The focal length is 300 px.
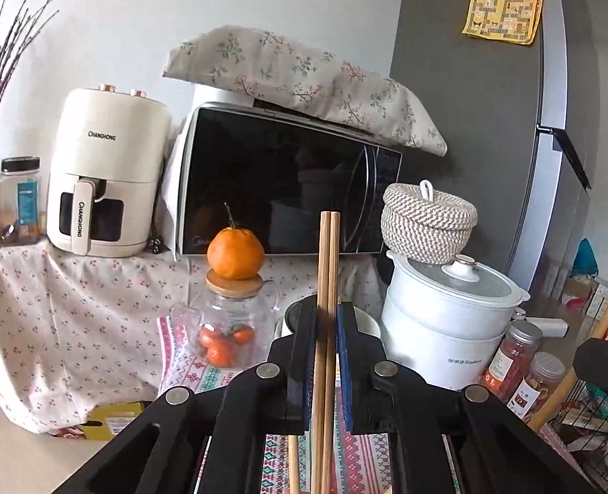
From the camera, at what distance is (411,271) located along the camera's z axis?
1.380ft

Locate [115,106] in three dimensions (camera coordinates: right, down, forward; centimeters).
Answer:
(-32.3, -23.1, 38.2)

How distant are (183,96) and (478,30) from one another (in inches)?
33.01

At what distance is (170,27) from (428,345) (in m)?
0.93

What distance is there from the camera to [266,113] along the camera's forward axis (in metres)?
0.47

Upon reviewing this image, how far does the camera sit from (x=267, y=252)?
560mm

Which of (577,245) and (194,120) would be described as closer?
(194,120)

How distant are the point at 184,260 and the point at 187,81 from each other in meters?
0.32

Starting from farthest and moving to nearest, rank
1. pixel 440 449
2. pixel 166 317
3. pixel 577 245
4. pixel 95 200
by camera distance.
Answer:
1. pixel 577 245
2. pixel 166 317
3. pixel 95 200
4. pixel 440 449

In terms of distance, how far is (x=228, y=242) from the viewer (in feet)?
1.29

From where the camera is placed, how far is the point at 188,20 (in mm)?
577

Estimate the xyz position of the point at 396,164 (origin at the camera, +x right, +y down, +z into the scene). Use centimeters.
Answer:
(20.9, -18.9, 63.4)

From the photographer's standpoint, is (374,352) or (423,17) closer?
(374,352)

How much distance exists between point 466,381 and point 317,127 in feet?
1.70

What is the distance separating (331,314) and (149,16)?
86.0 centimetres

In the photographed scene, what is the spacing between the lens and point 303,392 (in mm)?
77

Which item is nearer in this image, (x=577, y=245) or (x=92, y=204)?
(x=92, y=204)

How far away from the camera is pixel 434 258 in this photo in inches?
17.93

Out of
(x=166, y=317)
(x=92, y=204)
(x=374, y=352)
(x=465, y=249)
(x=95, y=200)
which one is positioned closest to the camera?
(x=374, y=352)

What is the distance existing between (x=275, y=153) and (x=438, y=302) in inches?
14.13

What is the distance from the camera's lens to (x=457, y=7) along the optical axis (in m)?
0.60

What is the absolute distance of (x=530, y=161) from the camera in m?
0.51

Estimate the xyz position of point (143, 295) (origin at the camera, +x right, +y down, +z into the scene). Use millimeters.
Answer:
(-309, 94, 501)
